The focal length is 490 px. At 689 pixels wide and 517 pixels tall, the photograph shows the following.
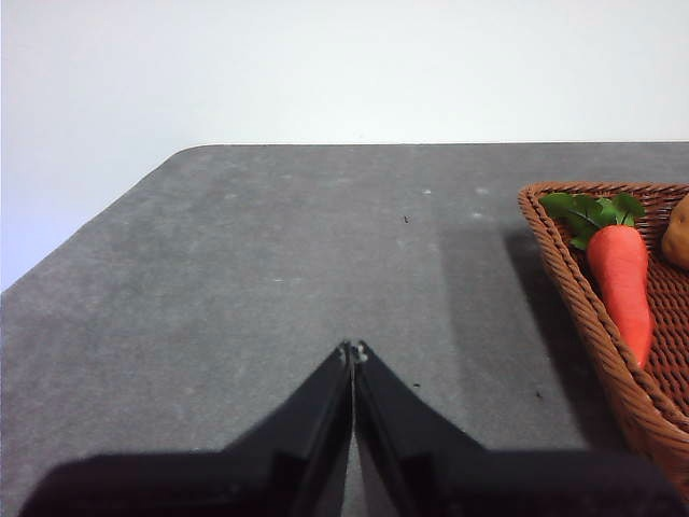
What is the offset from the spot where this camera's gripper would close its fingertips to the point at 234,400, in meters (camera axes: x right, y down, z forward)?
(-0.071, 0.058, 0.162)

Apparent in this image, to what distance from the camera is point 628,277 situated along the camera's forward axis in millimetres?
329

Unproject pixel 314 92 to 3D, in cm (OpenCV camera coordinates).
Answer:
(-5.4, -24.2, 70.9)

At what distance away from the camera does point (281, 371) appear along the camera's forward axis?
12.45 inches

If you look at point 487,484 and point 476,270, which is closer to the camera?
point 487,484

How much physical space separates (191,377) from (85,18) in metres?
0.61

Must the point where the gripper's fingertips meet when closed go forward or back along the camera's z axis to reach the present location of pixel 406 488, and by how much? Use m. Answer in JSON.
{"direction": "back", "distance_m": 0.063}

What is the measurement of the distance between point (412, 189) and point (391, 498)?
0.53 metres

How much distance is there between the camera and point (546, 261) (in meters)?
0.33

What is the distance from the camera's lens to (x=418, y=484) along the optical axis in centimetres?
6.3

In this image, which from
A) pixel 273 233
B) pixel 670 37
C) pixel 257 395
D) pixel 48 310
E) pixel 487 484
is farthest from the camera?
pixel 670 37

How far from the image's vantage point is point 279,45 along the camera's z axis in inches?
26.92

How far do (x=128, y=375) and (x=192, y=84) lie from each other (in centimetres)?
52.1

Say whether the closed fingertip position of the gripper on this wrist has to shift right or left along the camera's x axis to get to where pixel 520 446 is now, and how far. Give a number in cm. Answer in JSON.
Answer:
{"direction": "right", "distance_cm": 9.1}

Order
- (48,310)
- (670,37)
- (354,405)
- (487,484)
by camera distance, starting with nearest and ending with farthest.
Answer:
(487,484) → (354,405) → (48,310) → (670,37)

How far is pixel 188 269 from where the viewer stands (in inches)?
16.92

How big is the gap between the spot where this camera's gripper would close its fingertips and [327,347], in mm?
207

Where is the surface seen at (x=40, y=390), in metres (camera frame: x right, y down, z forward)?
(-0.193, 0.081, 0.304)

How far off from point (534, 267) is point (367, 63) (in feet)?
1.35

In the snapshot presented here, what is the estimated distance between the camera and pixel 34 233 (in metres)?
0.81

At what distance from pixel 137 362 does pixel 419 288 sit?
215 mm

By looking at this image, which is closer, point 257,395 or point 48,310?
point 257,395

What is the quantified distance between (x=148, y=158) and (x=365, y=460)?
2.472 ft

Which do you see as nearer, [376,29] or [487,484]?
[487,484]

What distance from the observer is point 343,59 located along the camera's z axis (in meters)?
0.69

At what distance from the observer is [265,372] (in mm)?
315

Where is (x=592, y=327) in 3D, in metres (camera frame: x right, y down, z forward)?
(0.124, 0.036, 0.254)
